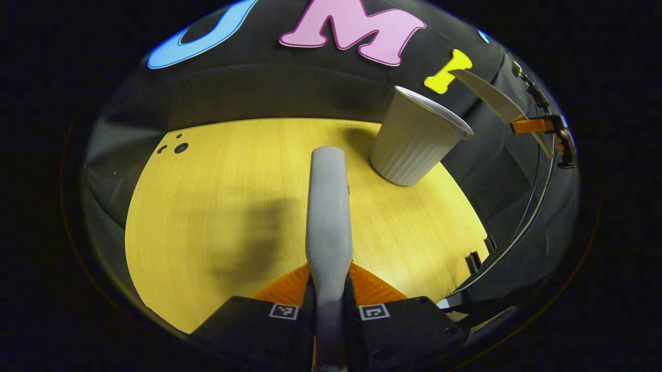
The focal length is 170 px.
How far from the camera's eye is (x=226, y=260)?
7.98 inches

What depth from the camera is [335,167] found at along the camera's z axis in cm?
14.1

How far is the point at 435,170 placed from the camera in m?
0.542

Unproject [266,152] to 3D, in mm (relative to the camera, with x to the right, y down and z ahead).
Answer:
(-149, -98, 351)

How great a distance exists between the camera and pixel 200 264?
0.590ft

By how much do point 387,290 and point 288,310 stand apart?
0.067 meters

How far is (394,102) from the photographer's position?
0.291 m

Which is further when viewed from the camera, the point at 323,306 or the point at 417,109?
the point at 417,109

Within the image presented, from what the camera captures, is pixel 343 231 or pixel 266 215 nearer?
pixel 343 231

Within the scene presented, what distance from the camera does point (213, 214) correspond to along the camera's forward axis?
23.3cm

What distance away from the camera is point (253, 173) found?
0.306m

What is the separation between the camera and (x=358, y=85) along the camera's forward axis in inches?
15.91

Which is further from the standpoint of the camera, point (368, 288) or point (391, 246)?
point (391, 246)

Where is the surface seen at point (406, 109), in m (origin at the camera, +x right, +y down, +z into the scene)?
(0.147, -0.178, 0.263)

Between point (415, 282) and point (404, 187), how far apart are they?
0.281 meters

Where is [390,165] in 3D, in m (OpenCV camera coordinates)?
(0.141, -0.066, 0.368)

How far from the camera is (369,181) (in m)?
0.400

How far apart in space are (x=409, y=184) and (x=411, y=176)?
3.6 cm

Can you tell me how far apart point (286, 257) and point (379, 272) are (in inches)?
6.91

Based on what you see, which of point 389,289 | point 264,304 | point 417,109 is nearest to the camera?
point 264,304

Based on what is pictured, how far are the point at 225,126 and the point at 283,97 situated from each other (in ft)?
0.650

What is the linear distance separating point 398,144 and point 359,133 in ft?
0.744

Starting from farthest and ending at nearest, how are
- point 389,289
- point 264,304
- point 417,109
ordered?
1. point 417,109
2. point 389,289
3. point 264,304
